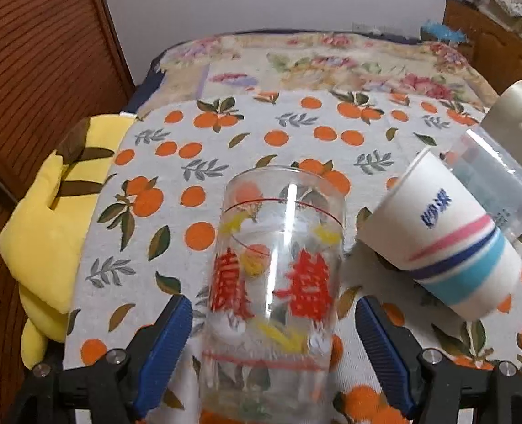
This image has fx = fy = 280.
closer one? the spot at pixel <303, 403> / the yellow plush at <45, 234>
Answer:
the spot at pixel <303, 403>
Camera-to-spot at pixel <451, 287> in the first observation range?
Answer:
11.4 cm
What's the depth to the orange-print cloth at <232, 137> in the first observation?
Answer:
24.0 cm
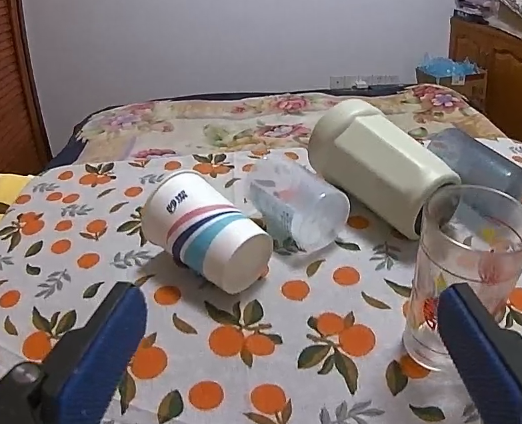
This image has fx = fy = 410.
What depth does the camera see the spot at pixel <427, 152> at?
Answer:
33.2 cm
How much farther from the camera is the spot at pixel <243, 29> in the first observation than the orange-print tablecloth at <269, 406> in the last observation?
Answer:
145.9 cm
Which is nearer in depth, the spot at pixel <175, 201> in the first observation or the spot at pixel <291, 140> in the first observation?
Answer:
the spot at pixel <175, 201> in the first observation
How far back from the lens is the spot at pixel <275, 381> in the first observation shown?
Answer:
8.7 cm
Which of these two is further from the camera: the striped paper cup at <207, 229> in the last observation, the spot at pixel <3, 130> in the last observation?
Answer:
the spot at pixel <3, 130> in the last observation
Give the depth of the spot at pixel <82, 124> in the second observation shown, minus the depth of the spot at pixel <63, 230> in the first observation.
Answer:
108.7 cm
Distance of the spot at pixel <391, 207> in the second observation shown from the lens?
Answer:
32.8 cm
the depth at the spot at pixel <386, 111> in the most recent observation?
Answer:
136.5 cm
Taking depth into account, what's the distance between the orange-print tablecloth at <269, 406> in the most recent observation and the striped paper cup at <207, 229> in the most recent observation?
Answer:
12.7 cm
